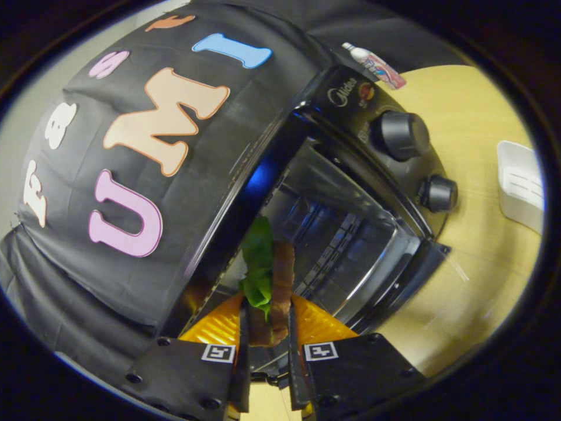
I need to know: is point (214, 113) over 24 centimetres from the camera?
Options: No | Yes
Yes
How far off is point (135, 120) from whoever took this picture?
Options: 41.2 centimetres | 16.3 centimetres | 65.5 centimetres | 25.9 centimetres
41.2 centimetres
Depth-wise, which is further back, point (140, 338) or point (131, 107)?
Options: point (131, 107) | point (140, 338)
point (140, 338)
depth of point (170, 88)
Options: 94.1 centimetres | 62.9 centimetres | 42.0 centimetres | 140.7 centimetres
42.0 centimetres
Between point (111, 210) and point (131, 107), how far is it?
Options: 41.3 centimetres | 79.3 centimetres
41.3 centimetres
